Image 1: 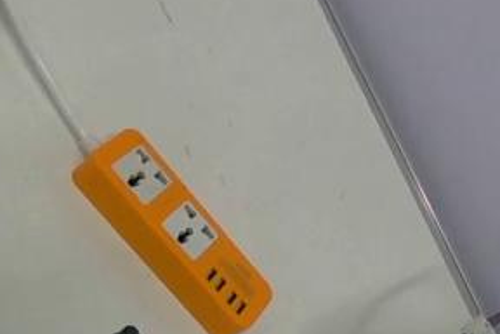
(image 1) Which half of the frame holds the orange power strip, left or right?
left
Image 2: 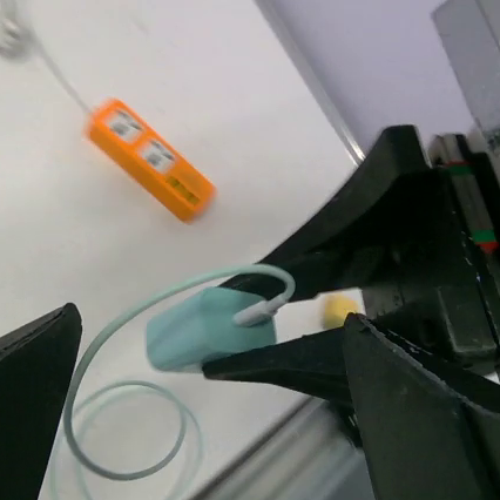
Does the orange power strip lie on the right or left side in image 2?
left
